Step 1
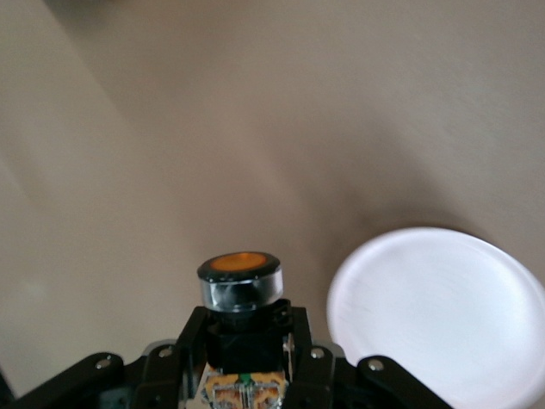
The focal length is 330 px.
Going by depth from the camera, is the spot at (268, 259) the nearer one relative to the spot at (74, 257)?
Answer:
yes
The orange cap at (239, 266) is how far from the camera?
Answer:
13.5 cm
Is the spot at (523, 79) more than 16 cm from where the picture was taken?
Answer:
yes
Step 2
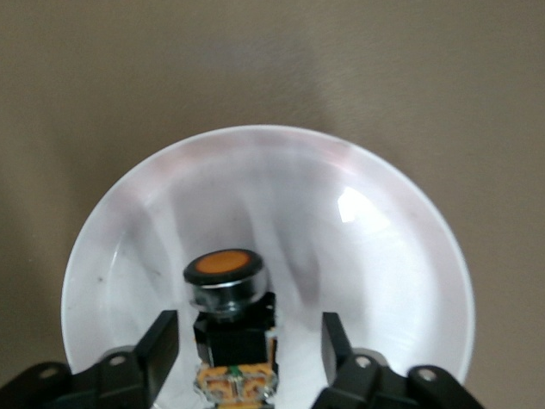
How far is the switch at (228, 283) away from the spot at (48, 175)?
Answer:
10.6 cm
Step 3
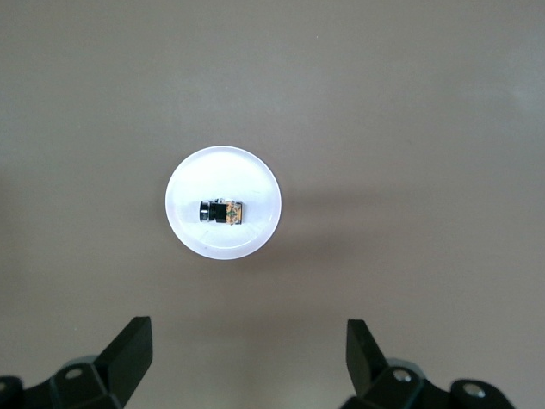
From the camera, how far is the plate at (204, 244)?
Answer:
55.8 cm
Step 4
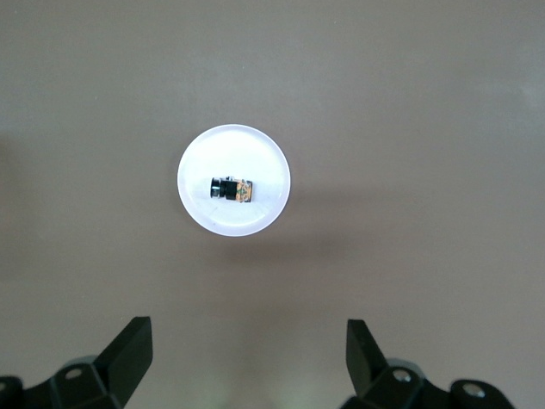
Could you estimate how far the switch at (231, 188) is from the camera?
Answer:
53.6 cm
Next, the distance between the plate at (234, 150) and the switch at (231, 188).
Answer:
6.6 cm
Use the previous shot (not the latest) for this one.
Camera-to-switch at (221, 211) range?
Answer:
52.3 cm
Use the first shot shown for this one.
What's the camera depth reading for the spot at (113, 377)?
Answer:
10.5 cm
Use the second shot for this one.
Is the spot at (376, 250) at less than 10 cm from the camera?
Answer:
no
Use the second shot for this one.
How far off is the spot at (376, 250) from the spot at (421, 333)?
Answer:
4.8 cm
